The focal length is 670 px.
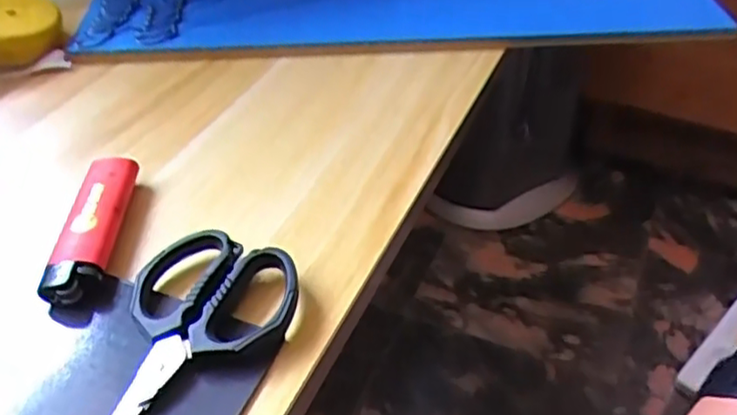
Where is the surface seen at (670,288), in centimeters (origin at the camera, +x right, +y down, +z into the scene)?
(62.0, 16.6, 137.6)

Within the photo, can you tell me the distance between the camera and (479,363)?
122.8 cm

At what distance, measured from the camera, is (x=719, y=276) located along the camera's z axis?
4.705 ft

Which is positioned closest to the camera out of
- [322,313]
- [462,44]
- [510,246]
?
[322,313]

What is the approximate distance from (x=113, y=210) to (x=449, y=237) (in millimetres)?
1280

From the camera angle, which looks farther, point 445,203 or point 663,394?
point 445,203

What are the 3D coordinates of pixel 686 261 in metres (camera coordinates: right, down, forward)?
(0.740, 0.127, 1.560)

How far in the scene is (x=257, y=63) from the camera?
1.274 ft

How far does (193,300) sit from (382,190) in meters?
0.100

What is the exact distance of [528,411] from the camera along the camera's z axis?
1.140 m

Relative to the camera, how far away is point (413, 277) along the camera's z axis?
1409mm

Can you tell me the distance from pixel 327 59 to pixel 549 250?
1229mm

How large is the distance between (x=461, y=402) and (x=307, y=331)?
38.46 inches

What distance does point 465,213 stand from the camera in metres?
1.560

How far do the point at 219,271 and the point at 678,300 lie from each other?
1.297 m

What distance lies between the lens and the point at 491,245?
1.492 metres

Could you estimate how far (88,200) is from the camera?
280 millimetres

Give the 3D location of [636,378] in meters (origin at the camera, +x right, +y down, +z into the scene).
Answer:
(0.502, 0.321, 1.255)

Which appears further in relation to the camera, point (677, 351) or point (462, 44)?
point (677, 351)

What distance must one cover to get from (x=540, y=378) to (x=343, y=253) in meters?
1.009

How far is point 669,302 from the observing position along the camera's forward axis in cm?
133.4

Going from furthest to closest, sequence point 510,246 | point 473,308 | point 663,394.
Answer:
1. point 510,246
2. point 473,308
3. point 663,394

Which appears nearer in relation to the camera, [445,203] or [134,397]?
[134,397]
